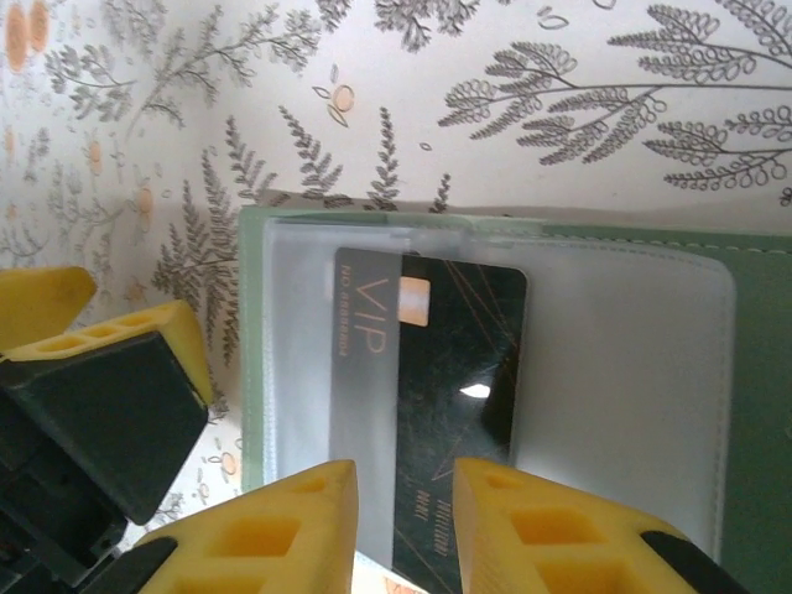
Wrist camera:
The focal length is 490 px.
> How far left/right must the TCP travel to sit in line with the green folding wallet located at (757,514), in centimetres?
right 6.3 centimetres
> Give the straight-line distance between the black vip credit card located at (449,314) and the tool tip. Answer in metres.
approximately 0.043 metres
